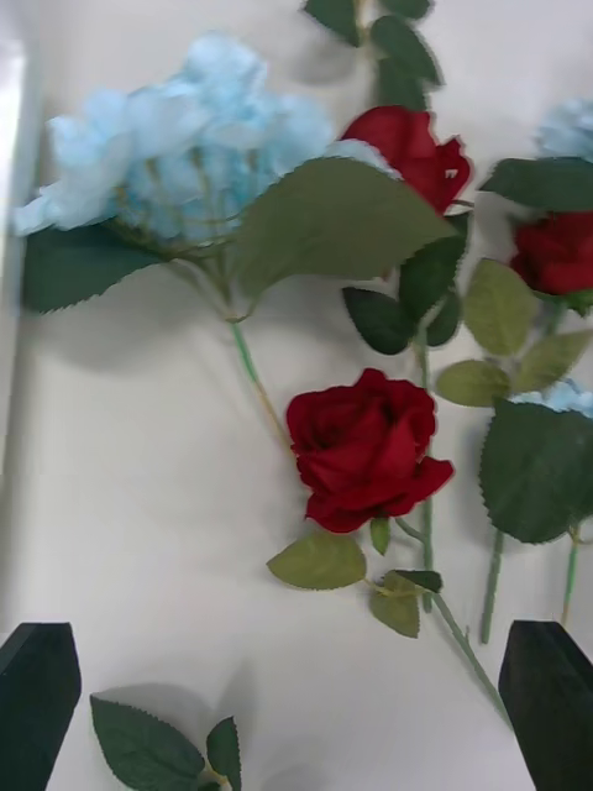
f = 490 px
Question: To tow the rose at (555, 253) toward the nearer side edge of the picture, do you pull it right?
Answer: Yes.

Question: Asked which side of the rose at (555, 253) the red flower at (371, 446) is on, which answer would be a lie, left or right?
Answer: Right.

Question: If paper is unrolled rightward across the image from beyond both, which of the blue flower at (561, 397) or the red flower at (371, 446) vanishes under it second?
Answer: The blue flower.

